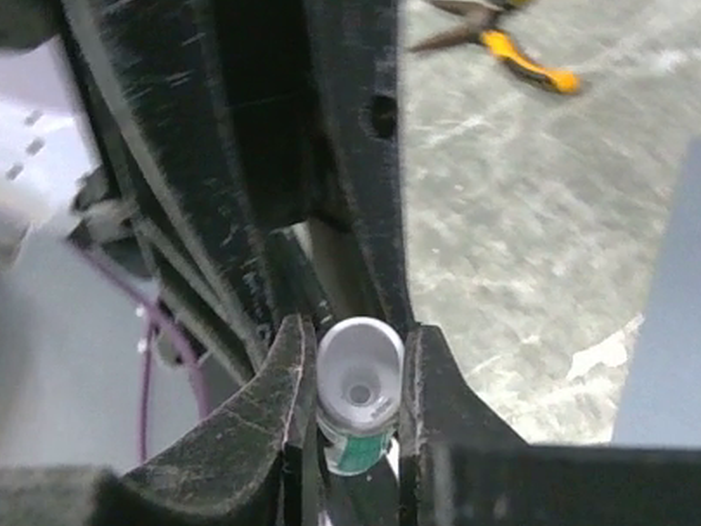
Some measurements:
- what is distance of the surface at (568,282) to the camera
Tell me briefly.
- That's 16.4 inches.
- Compute the depth of the surface at (244,75) in camera coordinates. Tell me briefly.
- Roughly 6.1 inches.
- Which is farther away in this picture, the surface at (634,71) or the surface at (111,47)? Tell me briefly.
- My answer is the surface at (634,71).
